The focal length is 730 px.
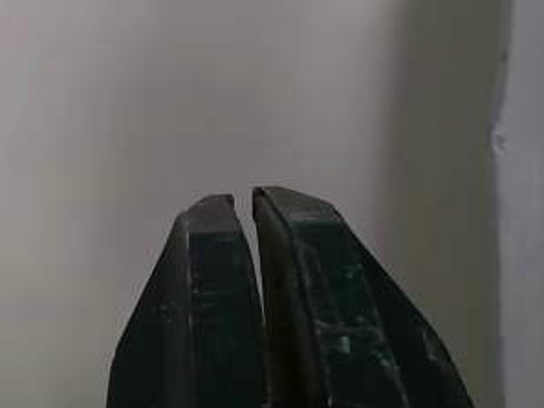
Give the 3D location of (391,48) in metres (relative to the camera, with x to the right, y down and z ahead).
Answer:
(0.026, -0.035, 0.165)

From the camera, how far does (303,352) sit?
0.07 meters

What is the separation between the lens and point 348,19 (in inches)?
6.68

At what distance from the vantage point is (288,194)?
0.309 ft

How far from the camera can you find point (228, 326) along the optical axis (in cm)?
6.9

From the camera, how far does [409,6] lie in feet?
0.54

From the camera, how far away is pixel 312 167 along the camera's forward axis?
0.555 feet

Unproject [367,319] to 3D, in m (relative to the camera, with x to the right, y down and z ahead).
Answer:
(0.009, 0.011, 0.071)

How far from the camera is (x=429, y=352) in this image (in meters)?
0.07

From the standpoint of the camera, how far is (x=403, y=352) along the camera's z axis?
0.07m

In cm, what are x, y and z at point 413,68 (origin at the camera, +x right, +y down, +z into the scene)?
(3.1, -3.0, 16.3)

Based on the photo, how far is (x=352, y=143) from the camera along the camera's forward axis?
16.6 cm
